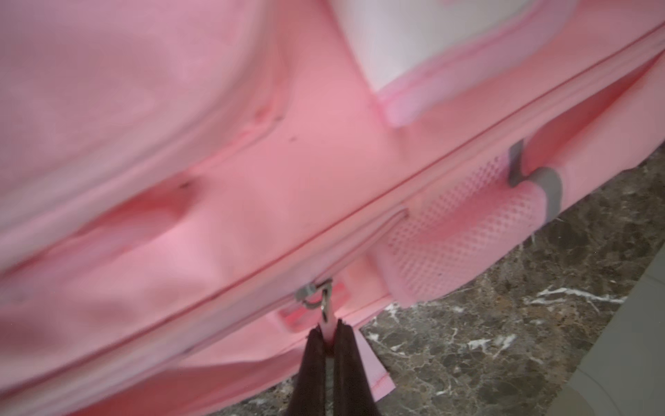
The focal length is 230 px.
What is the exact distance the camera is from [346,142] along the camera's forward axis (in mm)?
69

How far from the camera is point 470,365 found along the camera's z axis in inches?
8.43

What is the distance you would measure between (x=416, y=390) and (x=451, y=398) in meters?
0.040

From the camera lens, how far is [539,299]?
0.205 metres

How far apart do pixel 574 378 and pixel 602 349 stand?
0.038 metres

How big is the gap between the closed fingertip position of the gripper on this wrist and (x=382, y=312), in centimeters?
10.6

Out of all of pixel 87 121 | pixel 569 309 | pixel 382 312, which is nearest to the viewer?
pixel 87 121

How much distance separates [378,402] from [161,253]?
23.2 centimetres

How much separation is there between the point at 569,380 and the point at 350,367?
0.313 meters

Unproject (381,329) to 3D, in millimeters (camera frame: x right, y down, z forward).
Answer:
(42, 94, 193)

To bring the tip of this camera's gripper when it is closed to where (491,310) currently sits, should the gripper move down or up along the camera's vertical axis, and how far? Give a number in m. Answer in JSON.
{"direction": "down", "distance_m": 0.032}

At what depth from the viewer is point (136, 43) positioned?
5.7 cm

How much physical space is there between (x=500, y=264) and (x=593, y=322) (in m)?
0.129

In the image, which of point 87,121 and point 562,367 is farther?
point 562,367

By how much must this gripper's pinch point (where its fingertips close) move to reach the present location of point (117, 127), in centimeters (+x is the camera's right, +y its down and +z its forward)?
(-5.2, -6.9, -3.9)

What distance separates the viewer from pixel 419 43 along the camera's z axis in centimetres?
6.0

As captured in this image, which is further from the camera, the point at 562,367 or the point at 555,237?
the point at 562,367

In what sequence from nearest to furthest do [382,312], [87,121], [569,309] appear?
[87,121], [382,312], [569,309]

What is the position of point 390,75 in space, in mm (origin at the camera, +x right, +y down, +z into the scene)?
(16, -34, 63)

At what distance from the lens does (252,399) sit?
0.195 m

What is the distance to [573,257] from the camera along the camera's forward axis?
198 millimetres

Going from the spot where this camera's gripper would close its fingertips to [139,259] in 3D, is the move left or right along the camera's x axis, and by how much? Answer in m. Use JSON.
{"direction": "left", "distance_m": 0.051}

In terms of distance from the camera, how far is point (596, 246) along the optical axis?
198 mm

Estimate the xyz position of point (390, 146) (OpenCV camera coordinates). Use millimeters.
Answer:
(18, -17, 70)

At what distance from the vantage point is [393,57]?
61mm

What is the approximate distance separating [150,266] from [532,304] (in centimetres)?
27.6
